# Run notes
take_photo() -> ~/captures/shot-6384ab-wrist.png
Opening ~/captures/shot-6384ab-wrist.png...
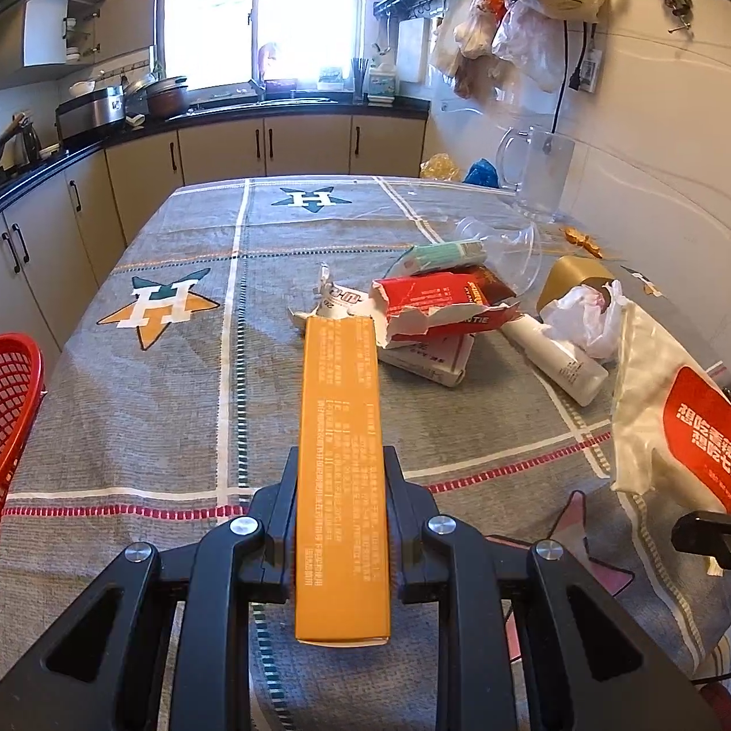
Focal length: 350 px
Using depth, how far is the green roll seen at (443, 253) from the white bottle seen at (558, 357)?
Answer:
4 in.
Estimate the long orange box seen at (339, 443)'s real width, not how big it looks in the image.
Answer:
1 in.
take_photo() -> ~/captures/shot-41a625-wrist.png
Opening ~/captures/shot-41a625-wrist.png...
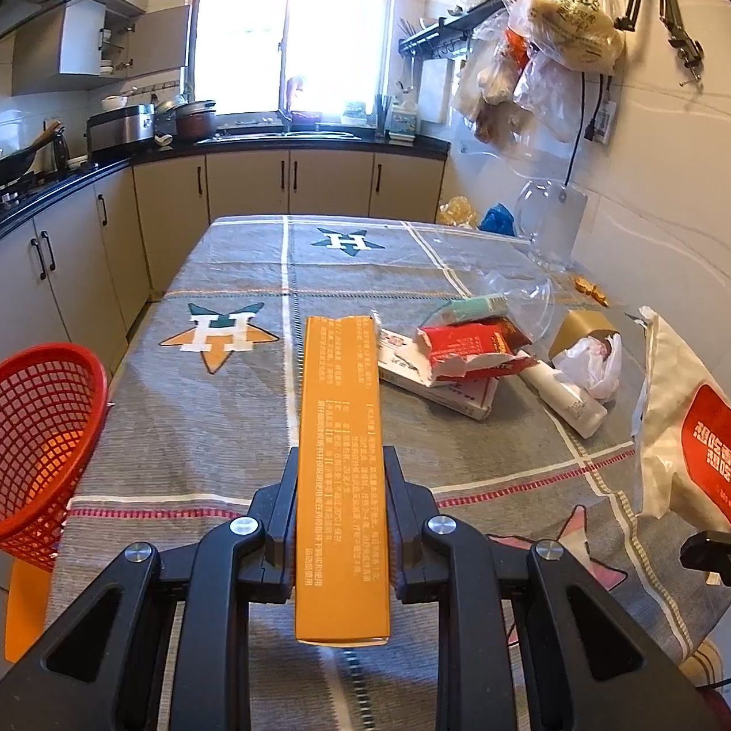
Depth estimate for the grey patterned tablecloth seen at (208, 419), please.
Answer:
9 in.
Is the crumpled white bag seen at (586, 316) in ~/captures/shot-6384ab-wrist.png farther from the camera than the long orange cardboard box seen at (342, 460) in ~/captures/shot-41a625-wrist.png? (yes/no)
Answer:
Yes.
